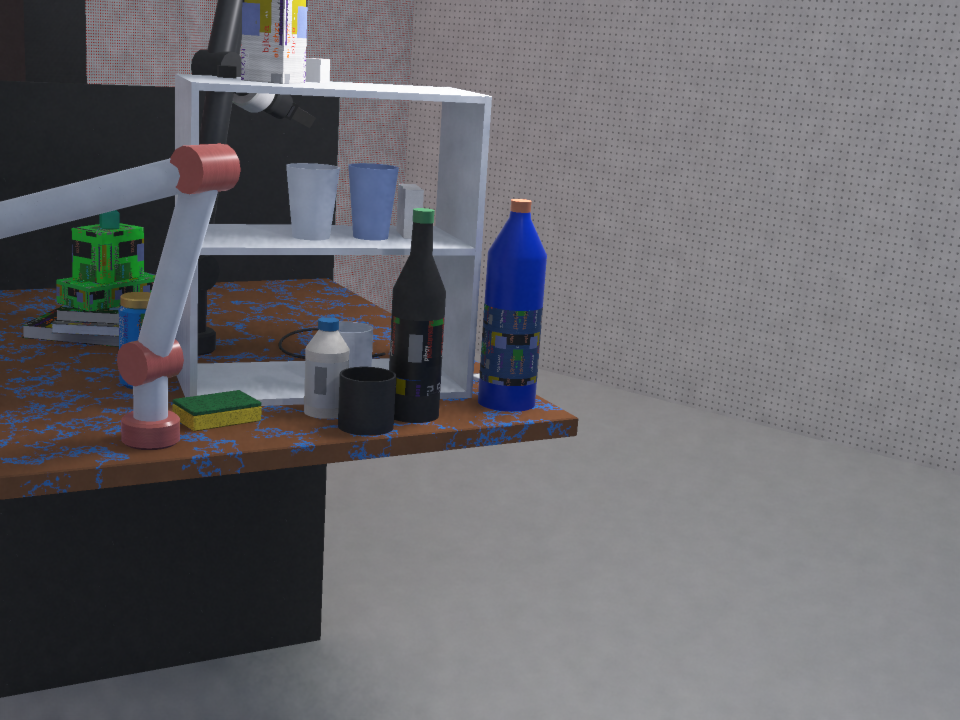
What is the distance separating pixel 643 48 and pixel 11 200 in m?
3.74

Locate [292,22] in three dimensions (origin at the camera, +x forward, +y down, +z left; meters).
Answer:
(1.763, -0.479, 0.266)

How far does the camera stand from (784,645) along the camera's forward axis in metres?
3.08

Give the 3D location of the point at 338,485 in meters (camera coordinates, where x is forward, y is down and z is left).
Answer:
(3.941, 0.398, 0.449)

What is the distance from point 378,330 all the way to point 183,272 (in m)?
0.79

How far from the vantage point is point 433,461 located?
421.5 cm

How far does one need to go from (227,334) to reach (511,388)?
607mm

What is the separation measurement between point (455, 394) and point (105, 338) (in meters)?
0.61

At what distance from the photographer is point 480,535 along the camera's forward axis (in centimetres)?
362.7

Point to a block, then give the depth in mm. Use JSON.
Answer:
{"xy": [317, 70], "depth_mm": 1855}

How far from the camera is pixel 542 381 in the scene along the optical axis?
526.6 cm

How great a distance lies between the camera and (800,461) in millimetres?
4467

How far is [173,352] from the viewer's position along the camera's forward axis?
1598mm

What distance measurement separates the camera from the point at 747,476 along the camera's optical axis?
4.28 meters

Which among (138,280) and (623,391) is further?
(623,391)

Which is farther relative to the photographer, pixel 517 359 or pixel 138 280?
pixel 138 280

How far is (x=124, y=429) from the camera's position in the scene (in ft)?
5.25

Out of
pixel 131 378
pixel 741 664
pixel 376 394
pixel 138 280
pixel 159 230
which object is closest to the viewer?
pixel 131 378
